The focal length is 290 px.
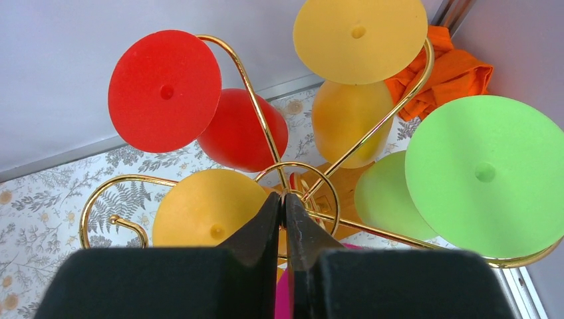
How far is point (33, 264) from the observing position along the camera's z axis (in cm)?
53.9

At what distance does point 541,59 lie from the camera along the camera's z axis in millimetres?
327

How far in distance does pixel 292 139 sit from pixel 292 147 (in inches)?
0.63

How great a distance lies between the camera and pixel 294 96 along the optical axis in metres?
0.535

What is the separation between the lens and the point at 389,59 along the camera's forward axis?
6.67 inches

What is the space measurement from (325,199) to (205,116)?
32.6cm

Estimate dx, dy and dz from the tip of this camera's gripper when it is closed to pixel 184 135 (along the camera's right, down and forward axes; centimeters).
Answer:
(-6.1, -3.5, 2.8)

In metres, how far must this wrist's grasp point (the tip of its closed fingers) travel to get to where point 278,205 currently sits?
0.023

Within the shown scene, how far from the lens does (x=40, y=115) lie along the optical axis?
44.6 cm

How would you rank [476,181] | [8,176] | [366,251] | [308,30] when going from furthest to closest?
[8,176]
[308,30]
[476,181]
[366,251]

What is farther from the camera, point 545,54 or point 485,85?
point 485,85

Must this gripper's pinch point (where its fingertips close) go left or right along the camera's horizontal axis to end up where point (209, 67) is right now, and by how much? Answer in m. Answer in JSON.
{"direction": "left", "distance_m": 0.046}

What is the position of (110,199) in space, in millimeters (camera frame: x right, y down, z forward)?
(-332, 69, 544)

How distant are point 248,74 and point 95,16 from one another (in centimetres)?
23.4

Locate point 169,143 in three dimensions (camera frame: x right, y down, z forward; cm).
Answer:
(-7.2, -1.2, 17.8)

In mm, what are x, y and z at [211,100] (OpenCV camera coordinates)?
(-45, -38, 177)

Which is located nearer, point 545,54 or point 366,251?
point 366,251

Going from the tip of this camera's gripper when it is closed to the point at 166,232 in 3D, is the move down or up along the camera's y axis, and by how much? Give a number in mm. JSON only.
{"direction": "down", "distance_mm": 22}

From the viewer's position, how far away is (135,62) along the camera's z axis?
17.8 centimetres

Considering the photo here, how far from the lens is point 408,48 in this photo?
16.9 centimetres

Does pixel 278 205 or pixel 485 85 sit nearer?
pixel 278 205

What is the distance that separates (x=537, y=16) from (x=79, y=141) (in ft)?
2.412

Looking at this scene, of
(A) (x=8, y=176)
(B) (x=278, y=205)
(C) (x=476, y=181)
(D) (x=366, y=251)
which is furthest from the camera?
(A) (x=8, y=176)

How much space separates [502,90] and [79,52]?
0.563 m

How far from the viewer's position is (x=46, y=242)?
54.5 cm

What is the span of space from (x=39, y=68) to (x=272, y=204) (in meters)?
0.404

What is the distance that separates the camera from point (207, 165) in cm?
53.1
